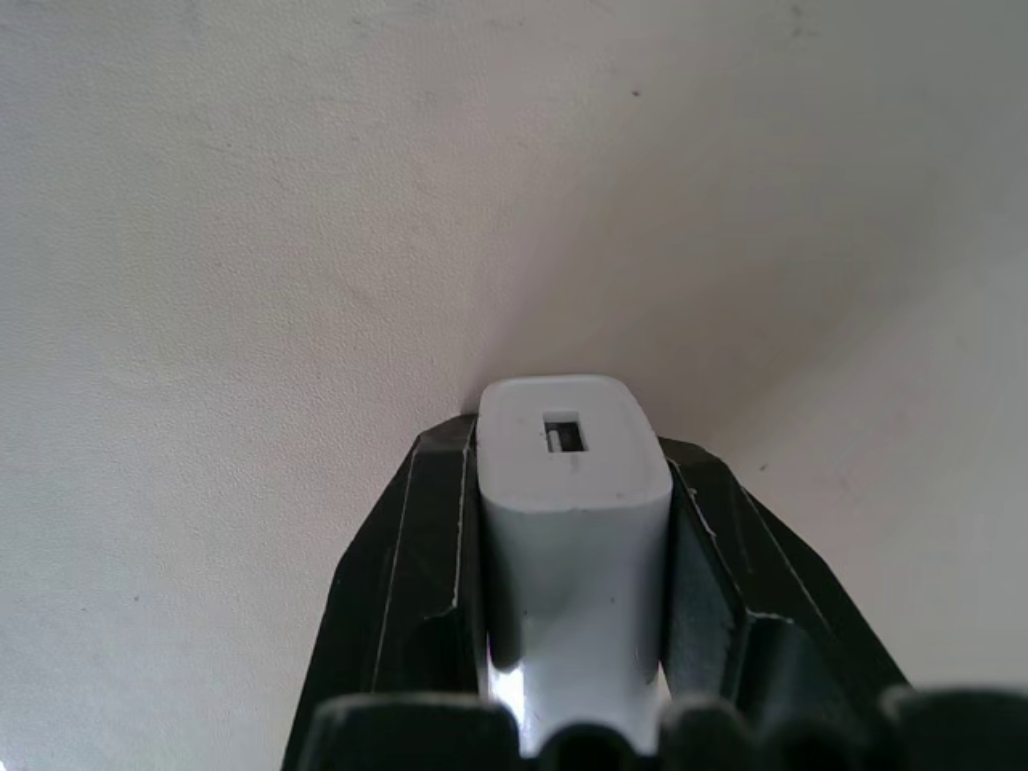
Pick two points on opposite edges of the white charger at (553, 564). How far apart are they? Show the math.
Actual size ≈ 2.0 cm
Opposite edges: (490, 566), (662, 563)
Size in pixels = √((662 − 490)² + (566 − 563)²) = 172 px
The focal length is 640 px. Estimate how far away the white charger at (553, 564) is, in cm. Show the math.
Depth = focal length × actual size ÷ size in pixels = 640 × 2.0 ÷ 172 = 7.4 cm
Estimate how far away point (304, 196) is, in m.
0.085
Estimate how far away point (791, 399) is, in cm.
9.8
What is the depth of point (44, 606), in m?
0.117
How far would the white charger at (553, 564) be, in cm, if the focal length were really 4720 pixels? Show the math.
Depth = focal length × actual size ÷ size in pixels = 4720 × 2.0 ÷ 172 = 54.9 cm
